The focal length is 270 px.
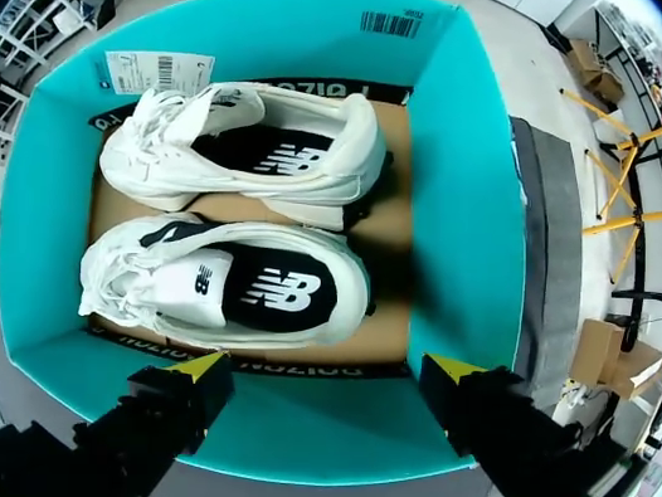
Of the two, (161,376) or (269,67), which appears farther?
(269,67)

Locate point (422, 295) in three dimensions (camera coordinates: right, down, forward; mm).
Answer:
(77, 39, 212)

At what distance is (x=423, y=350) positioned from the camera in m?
0.197

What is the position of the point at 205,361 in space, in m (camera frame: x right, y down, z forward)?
(-0.051, 0.046, 0.092)

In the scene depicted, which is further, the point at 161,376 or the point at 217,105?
the point at 217,105

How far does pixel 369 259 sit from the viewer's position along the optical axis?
0.792ft

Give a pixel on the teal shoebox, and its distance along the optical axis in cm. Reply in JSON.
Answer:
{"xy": [460, 201], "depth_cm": 15.1}

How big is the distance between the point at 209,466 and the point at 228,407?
0.198 feet

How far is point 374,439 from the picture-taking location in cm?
12.2

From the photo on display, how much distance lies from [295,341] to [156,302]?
0.104 metres

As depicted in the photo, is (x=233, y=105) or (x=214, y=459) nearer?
(x=214, y=459)

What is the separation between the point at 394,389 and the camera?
187mm

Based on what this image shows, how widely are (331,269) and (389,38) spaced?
0.580 ft

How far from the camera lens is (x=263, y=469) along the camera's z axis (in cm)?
9.2

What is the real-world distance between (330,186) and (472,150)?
90 mm

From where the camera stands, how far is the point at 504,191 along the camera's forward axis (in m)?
0.106

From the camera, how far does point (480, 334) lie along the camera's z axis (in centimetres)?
12.2

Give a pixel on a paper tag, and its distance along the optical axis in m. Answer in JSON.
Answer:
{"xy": [156, 73], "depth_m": 0.166}

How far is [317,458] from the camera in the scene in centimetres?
10.5
